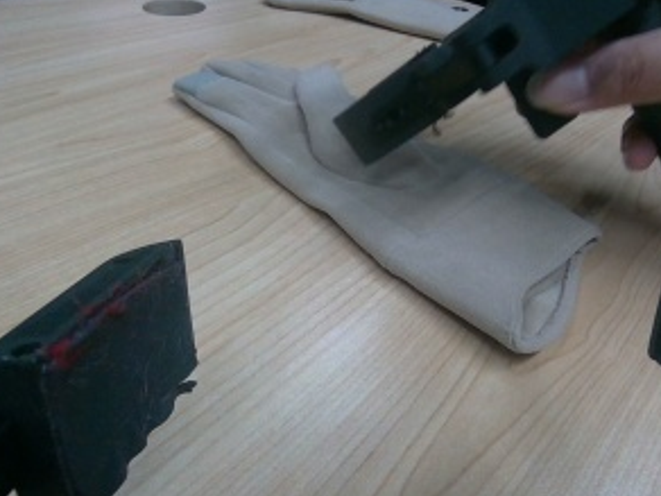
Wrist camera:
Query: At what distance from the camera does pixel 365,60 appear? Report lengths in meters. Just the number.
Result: 0.348
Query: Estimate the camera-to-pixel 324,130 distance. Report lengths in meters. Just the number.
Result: 0.231
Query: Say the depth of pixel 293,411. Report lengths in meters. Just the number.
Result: 0.141
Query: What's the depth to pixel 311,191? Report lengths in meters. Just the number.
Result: 0.218
